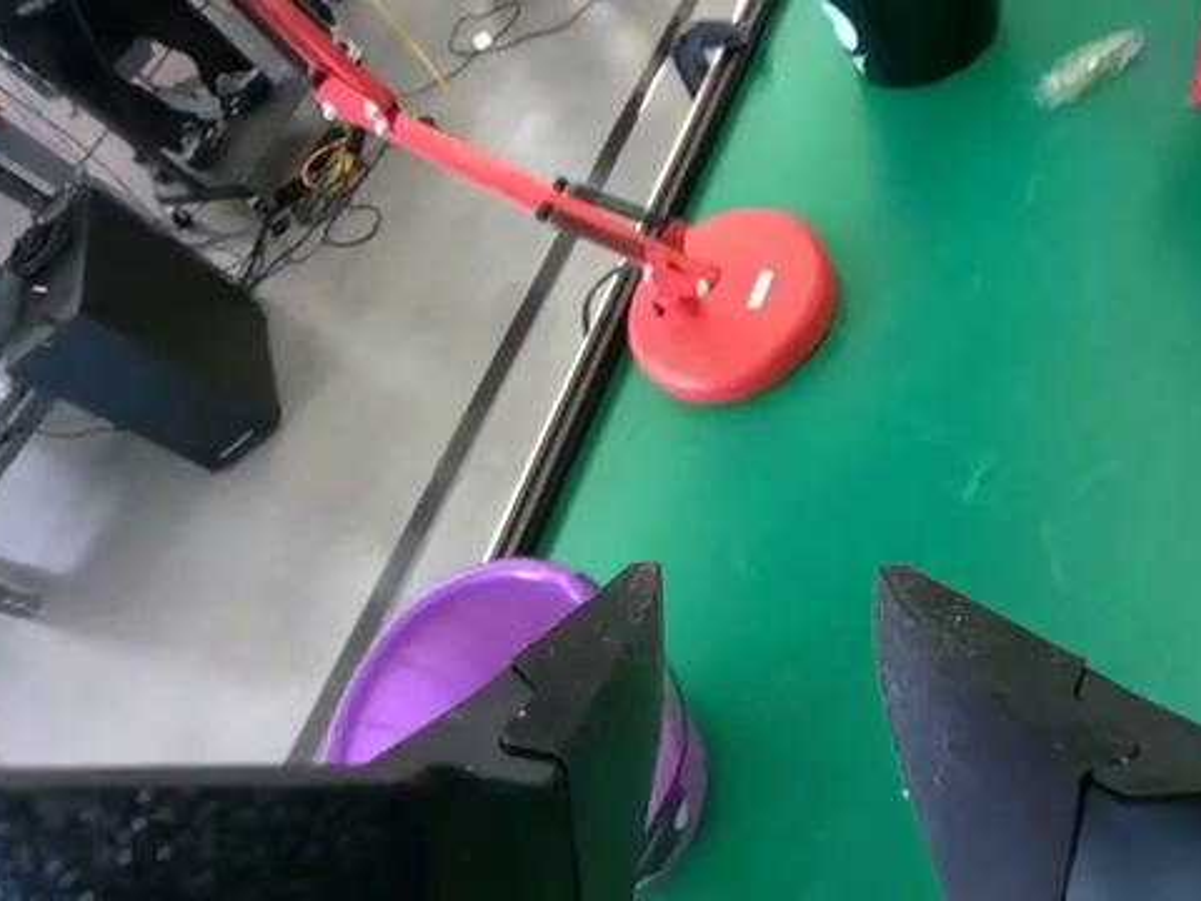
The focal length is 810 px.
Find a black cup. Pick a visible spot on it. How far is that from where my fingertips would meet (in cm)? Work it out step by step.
Where the fingertips would meet: at (772, 599), depth ≈ 11.0 cm
Black cup: at (894, 51), depth ≈ 56.6 cm
Forward = object depth - fingertip depth = 56.6 - 11.0 = 45.6 cm
Right of the fingertips ≈ 12.8 cm
Down from the fingertips ≈ -30.5 cm
Straight-line distance = sqrt(forward^2 + right^2 + down^2) = sqrt(45.6^2 + 12.8^2 + (-30.5)^2) = 56.3 cm
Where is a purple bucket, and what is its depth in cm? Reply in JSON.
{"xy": [454, 639], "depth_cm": 40.2}
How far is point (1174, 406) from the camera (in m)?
0.41
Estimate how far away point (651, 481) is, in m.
0.53
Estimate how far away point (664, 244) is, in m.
0.49
